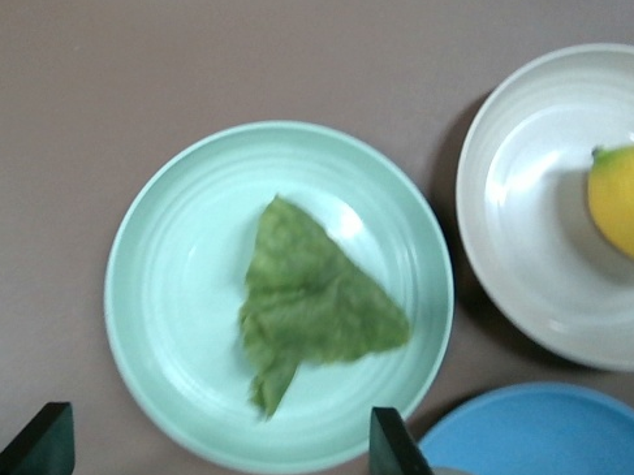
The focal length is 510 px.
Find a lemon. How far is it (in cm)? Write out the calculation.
Position in the image: (630, 202)
Edge pixels: (626, 146), (626, 254)
Size in pixels = 254 − 146 = 108 px
Real size ≈ 6.3 cm
Distance = focal length × real size ÷ size in pixels = 510 × 6.3 ÷ 108 = 29.8 cm
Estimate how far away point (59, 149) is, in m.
0.316
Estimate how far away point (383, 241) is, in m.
0.308
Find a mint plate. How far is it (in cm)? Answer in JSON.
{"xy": [175, 312], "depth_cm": 29.9}
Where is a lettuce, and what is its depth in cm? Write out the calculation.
Position in the image: (315, 299)
Edge pixels: (258, 228), (332, 364)
Size in pixels = √((332 − 258)² + (364 − 228)²) = 155 px
Real size ≈ 9.2 cm
Distance = focal length × real size ÷ size in pixels = 510 × 9.2 ÷ 155 = 30.3 cm
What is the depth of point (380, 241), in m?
0.308
